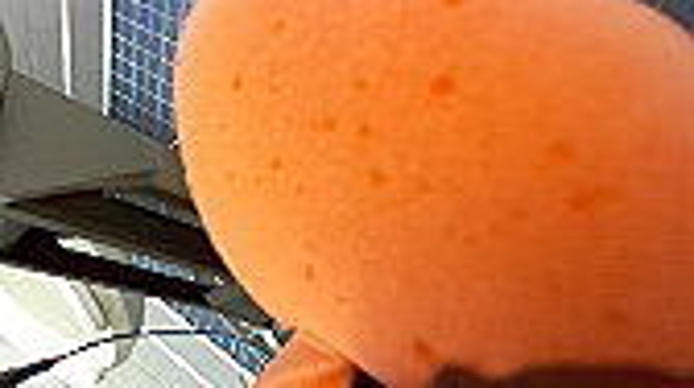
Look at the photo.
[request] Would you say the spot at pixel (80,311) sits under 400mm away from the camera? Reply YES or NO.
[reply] NO
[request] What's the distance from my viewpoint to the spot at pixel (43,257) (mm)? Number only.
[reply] 227
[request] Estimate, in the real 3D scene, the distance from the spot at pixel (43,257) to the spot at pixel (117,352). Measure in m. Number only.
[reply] 0.499
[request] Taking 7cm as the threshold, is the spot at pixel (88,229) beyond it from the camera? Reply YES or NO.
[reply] YES
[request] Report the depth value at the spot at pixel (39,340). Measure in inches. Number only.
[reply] 23.0
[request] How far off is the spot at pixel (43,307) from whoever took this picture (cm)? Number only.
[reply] 58.1
